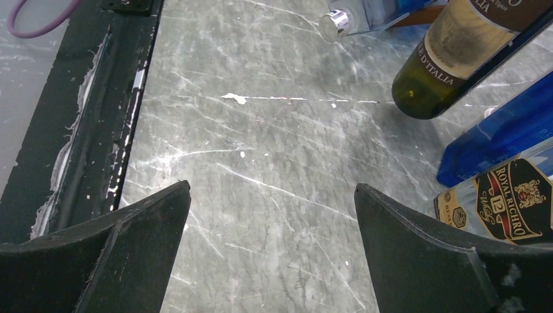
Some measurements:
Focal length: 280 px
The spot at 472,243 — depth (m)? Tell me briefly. The spot at 472,243 lies at roughly 0.071 m from the camera.
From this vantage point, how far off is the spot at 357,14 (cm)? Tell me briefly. The range from the camera to the spot at 357,14 is 34.5 cm.
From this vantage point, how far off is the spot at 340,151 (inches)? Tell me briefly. Relative to the camera, the spot at 340,151 sits at a depth of 14.2 in.
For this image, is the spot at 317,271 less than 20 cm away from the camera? nope
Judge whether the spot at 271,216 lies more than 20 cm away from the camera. yep
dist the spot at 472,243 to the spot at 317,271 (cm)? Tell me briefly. From the spot at 472,243 to the spot at 317,271 it is 25.0 cm.
